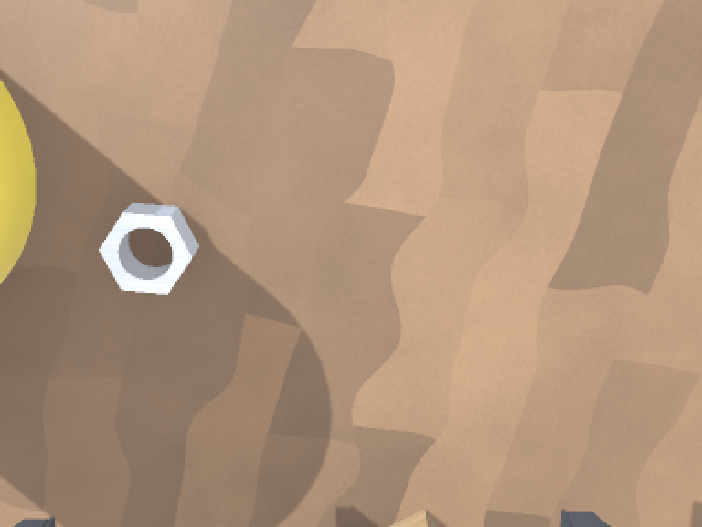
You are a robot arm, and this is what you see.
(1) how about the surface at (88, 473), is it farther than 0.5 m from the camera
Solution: No.
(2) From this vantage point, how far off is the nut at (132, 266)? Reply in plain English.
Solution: The camera is separated from the nut at (132, 266) by 22.5 cm.
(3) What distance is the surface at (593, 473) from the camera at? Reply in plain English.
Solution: The surface at (593, 473) has a depth from the camera of 24.7 cm.
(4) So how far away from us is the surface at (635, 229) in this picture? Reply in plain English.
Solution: In camera coordinates, the surface at (635, 229) has a depth of 22.7 cm.
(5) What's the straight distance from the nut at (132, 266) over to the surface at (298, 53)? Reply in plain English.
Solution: A straight line from the nut at (132, 266) to the surface at (298, 53) would be 6.5 cm long.
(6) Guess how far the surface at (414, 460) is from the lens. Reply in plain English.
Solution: The depth of the surface at (414, 460) is 24.7 cm.
